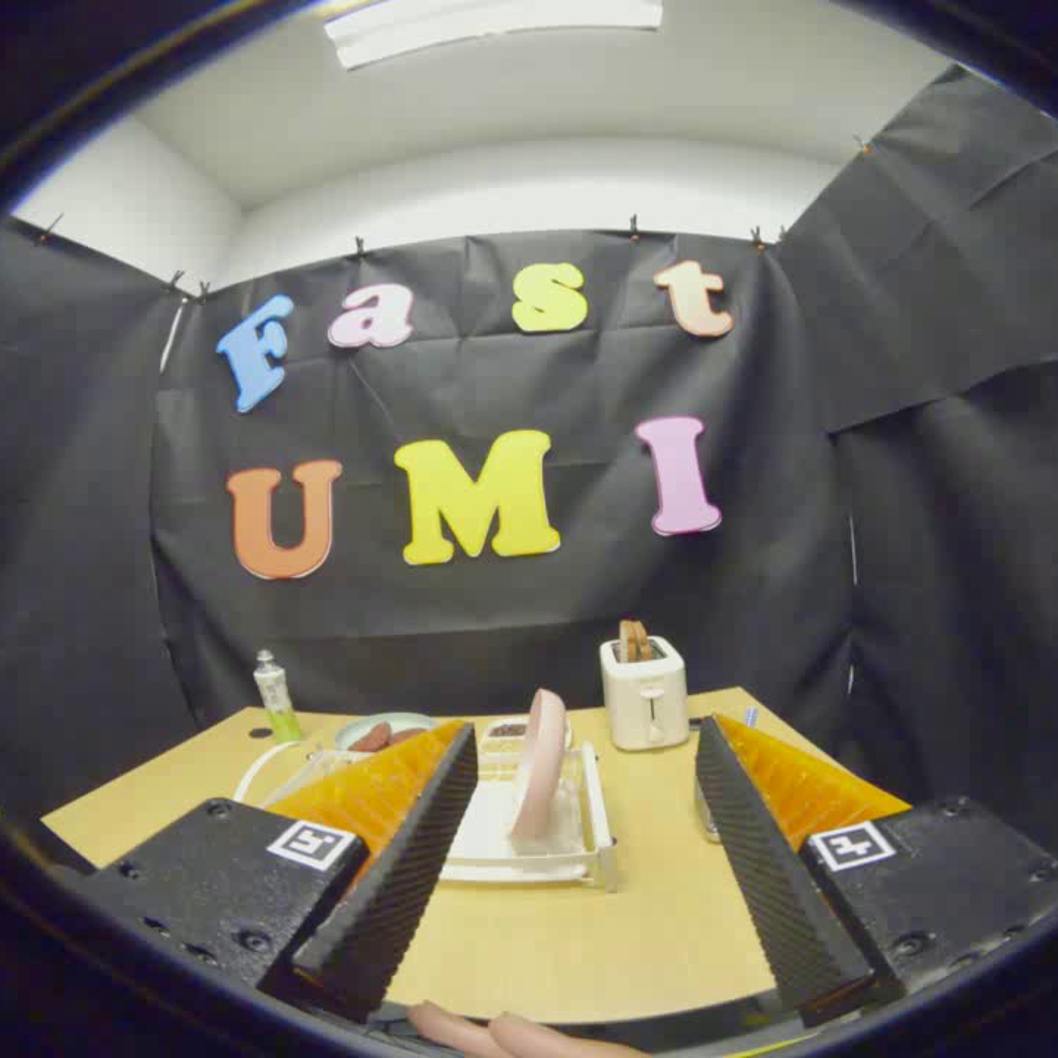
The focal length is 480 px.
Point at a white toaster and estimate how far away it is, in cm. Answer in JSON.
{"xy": [645, 694], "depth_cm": 69.9}
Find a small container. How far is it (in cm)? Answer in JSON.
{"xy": [507, 729], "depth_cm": 82.7}
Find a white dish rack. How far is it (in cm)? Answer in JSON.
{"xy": [488, 816], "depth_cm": 50.0}
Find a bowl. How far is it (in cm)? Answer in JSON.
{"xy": [384, 729], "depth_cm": 78.4}
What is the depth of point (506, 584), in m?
1.026
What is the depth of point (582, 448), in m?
1.063
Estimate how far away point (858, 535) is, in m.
1.037
